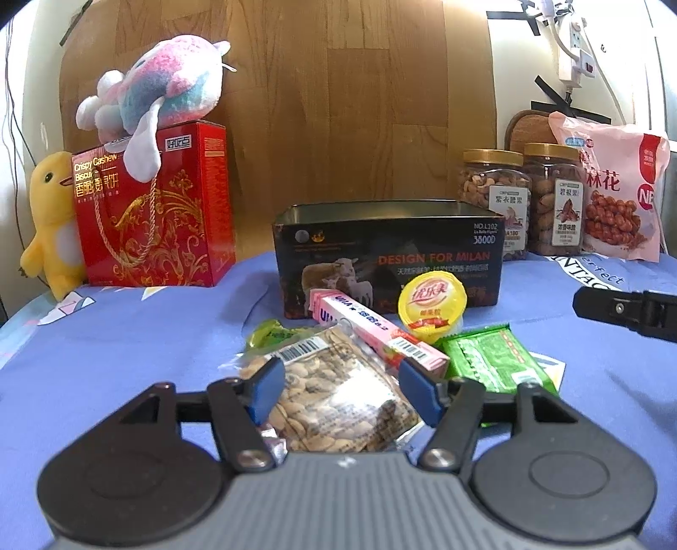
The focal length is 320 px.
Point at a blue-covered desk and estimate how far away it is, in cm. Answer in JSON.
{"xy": [127, 338], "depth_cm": 23.3}
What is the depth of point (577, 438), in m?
0.055
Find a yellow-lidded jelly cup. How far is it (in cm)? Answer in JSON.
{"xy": [433, 305], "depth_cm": 20.1}
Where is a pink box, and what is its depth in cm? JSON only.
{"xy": [372, 334], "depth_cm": 20.0}
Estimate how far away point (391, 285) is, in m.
0.261
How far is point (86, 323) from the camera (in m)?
0.251
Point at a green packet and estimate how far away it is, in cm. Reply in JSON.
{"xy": [491, 360], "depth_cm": 17.3}
